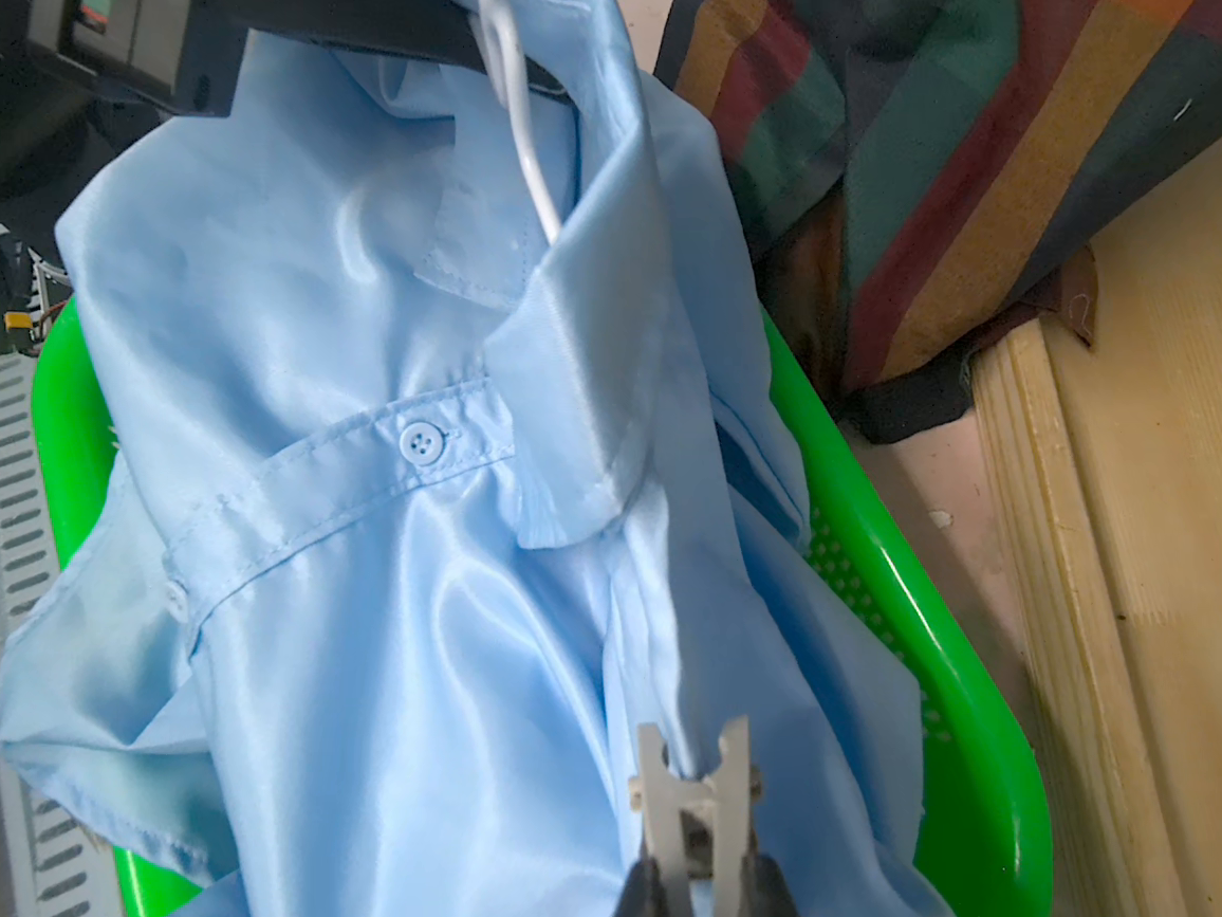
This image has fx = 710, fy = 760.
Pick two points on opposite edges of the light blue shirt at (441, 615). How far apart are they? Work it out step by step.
Real size ≈ 25.8 cm
Edge pixels: (4, 745), (806, 507)
Size in pixels = √((806 − 4)² + (745 − 507)²) = 837 px
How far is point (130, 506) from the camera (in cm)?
23.9
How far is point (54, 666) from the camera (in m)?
0.219
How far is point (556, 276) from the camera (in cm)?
10.4
